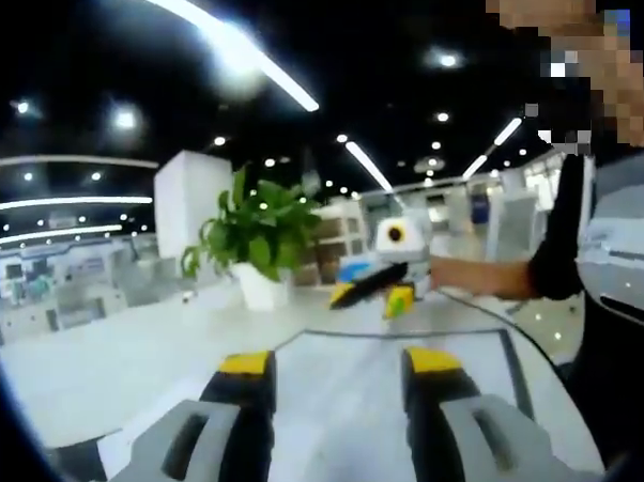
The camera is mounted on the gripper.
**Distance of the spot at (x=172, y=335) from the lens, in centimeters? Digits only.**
40

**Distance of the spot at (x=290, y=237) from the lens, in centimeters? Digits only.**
53

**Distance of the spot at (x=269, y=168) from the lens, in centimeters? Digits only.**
445

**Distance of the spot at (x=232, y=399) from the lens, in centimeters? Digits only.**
7

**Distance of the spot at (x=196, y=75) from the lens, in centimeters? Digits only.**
173

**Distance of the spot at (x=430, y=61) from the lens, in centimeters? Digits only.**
185

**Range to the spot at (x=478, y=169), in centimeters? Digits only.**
440

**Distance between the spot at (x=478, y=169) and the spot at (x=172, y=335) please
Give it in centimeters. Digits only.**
610

